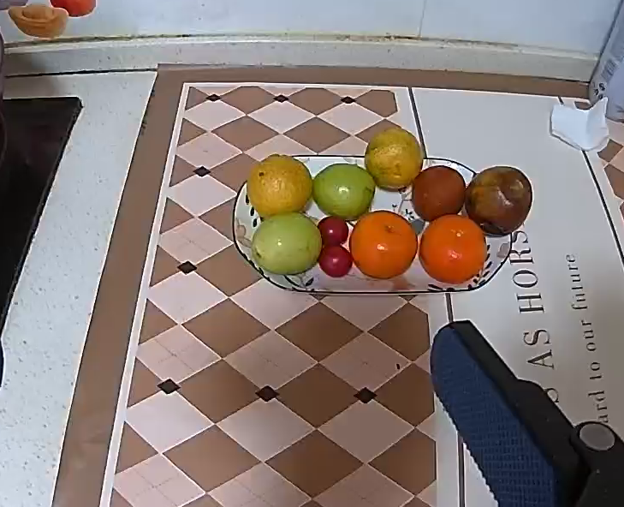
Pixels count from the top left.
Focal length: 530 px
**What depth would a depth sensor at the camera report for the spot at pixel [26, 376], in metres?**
About 0.424 m from the camera.

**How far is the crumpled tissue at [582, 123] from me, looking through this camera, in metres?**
Close to 0.622 m.

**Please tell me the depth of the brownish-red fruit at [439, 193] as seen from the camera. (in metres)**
Its depth is about 0.497 m.

